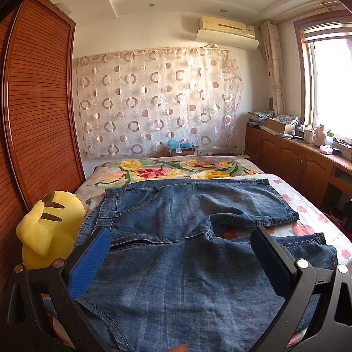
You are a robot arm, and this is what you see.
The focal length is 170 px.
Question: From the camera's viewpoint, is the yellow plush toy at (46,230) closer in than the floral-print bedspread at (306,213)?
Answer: No.

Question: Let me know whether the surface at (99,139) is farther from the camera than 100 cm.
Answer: Yes.

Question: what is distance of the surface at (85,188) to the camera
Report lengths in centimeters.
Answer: I'd estimate 98.2 cm.

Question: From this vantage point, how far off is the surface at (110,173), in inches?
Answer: I'd say 48.6 in.

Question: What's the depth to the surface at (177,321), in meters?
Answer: That's 0.160 m.

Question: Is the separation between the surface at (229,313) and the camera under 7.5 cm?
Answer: No.

